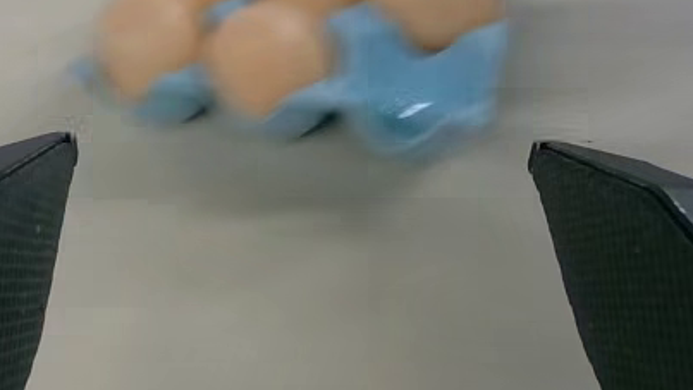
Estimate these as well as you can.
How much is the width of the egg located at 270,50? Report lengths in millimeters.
37
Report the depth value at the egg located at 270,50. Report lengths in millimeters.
201
